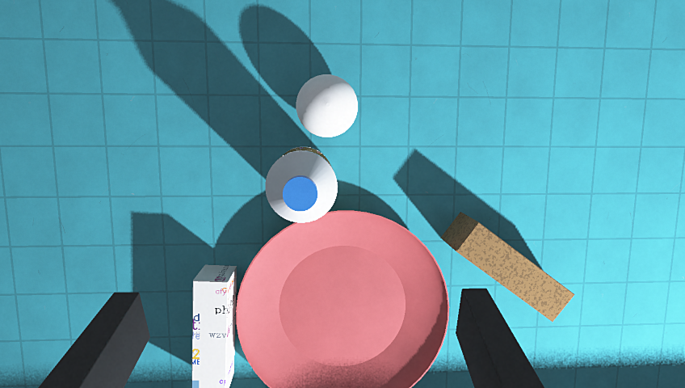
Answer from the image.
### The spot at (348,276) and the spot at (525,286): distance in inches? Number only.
8.0

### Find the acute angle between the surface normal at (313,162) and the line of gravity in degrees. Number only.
53

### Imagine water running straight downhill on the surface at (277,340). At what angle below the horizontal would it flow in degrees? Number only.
21

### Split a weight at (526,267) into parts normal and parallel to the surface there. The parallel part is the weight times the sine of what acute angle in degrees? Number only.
0

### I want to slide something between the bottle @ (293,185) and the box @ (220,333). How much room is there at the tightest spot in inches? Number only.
4.0

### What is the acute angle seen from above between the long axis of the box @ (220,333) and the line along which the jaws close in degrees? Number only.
86

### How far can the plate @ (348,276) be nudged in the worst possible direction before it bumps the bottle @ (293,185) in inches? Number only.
0.3

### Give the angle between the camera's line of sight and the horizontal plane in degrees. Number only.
81

